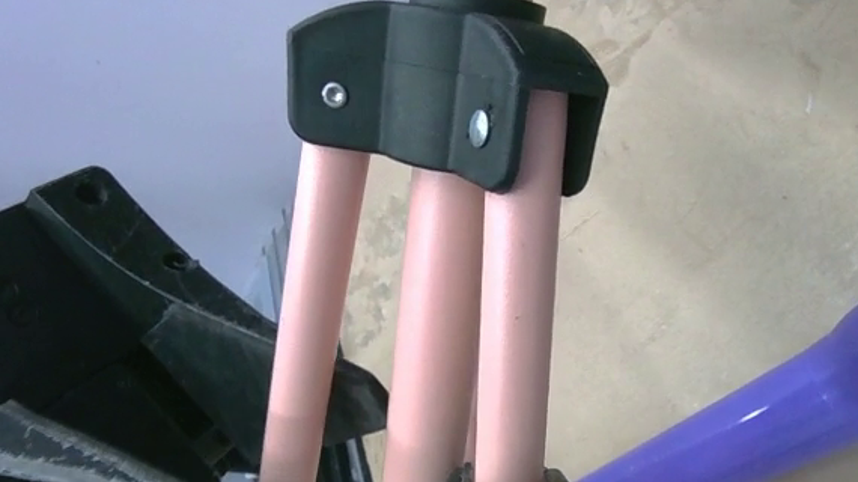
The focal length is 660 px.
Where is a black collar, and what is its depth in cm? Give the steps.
Pixel: (447, 79)
Edges: (288, 48), (600, 115)
Span in pixels = sqrt((600 - 288)^2 + (115 - 48)^2) = 319 px
Actual span: about 5.5 cm
Depth = focal length * actual span / span in pixels = 660 * 5.5 / 319 = 11.4 cm
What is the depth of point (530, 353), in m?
0.113
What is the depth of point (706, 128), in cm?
32.0
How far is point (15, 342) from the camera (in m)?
0.173
